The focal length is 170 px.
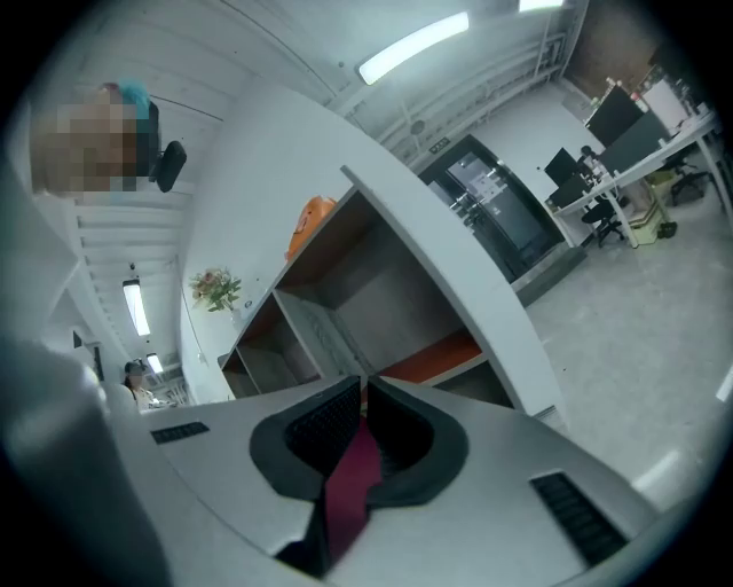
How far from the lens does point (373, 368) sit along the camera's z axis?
39.7 cm

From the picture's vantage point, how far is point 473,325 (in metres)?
0.176

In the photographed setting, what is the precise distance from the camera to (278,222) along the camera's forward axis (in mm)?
484

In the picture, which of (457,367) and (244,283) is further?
(244,283)

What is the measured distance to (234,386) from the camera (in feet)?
1.931

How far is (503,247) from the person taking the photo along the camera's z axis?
7.196 ft

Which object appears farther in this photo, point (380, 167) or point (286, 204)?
point (286, 204)

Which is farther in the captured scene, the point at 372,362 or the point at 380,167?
the point at 372,362

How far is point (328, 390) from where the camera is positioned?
81 millimetres

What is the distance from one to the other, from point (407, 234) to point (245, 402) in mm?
211

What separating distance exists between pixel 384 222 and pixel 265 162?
1.841 feet

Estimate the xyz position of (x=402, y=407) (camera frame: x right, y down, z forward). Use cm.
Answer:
(1.7, 5.4, 6.9)

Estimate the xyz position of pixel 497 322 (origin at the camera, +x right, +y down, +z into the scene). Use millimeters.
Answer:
(236, 60, 262)

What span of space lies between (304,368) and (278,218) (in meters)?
0.481

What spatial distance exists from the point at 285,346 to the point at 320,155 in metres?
0.598

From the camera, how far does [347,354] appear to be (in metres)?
0.368

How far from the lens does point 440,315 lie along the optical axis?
12.43 inches

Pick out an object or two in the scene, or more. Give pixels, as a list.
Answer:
- book (351,487)
